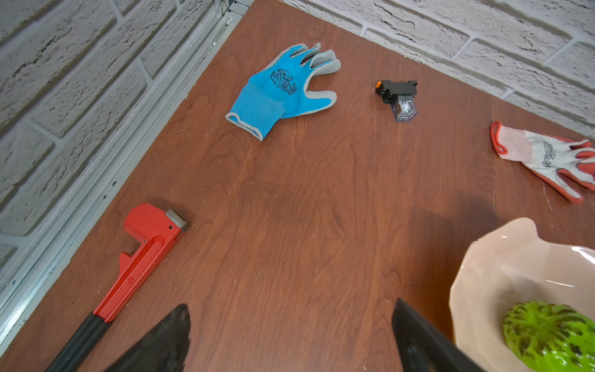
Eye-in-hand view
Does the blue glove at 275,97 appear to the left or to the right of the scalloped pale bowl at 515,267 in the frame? left
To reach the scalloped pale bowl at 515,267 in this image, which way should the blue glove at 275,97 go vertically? down
